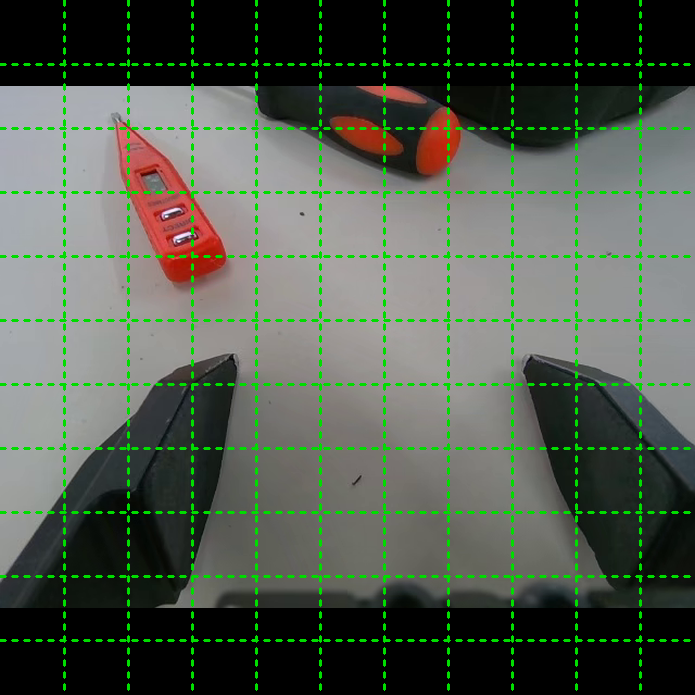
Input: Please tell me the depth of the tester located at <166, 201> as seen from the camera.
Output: roughly 13.2 cm
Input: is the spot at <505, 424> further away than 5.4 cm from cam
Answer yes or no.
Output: yes
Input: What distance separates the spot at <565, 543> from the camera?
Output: roughly 8.4 cm
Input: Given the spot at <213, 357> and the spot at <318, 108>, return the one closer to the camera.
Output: the spot at <213, 357>
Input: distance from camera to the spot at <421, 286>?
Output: roughly 12.3 cm
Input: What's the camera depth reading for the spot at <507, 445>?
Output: roughly 9.4 cm
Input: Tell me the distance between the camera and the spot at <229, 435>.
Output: roughly 9.8 cm
